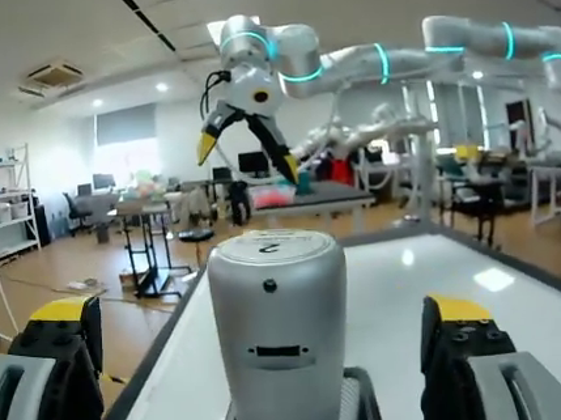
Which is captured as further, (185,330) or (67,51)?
(67,51)

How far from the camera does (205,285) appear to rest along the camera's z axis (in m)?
0.514

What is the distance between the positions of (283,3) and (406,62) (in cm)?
250.2

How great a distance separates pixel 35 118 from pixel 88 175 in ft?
5.898

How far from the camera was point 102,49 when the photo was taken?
2417 mm

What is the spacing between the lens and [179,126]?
4.817 metres

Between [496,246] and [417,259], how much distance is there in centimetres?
239.4

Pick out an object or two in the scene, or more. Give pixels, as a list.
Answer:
- inspection probe (276, 340)

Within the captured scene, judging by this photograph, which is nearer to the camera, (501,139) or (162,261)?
(162,261)

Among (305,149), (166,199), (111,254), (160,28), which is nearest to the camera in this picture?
(305,149)

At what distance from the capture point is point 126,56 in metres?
2.848

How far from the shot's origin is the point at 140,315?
5.884 ft

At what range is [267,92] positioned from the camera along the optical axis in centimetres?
39.6

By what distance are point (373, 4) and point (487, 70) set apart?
3.176 meters

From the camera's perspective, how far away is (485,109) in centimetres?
421.1

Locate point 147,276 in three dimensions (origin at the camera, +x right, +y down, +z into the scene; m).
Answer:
(-1.210, 0.641, 2.295)

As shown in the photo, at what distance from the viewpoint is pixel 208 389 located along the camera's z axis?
0.244 meters

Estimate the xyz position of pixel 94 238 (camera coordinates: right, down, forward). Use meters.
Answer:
(-3.196, 0.584, 4.025)
